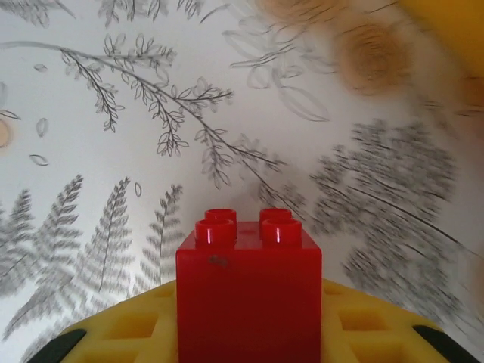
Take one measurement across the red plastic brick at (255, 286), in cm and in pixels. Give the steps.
True span ≈ 3.0 cm
Endpoints: (177, 286), (321, 286)
Span in the image = 321 − 177 = 144 px
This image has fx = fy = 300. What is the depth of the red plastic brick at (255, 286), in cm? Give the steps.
Distance = focal length × true span ÷ span in the image = 300 × 3.0 ÷ 144 = 6.2 cm
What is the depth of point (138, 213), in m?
0.11
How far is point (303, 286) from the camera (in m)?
0.06
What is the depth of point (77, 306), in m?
0.11
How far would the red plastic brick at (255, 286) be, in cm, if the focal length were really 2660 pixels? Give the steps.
Distance = focal length × true span ÷ span in the image = 2660 × 3.0 ÷ 144 = 55.4 cm
